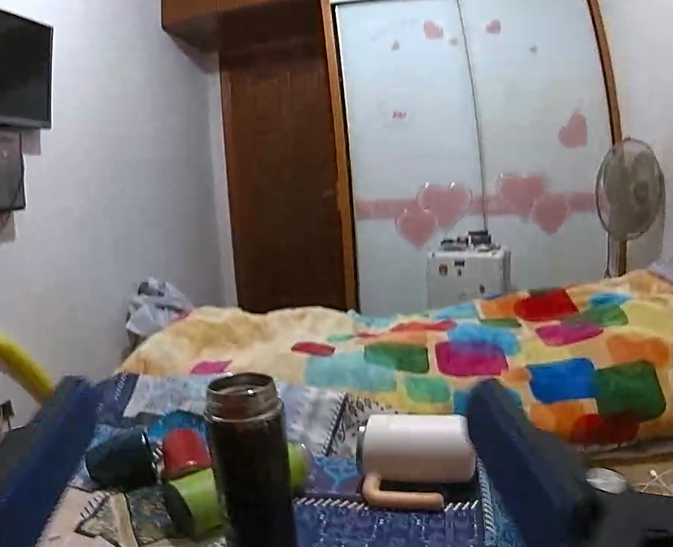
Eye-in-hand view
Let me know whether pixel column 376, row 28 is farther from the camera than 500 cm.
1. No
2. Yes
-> 1
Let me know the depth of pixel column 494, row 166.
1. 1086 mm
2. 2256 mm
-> 2
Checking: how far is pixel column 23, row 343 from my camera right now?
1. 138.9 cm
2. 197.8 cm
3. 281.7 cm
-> 1
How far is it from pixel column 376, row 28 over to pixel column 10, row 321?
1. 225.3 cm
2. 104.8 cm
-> 1
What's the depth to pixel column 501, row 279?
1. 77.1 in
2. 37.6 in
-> 1
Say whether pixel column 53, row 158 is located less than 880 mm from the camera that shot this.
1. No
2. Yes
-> 1
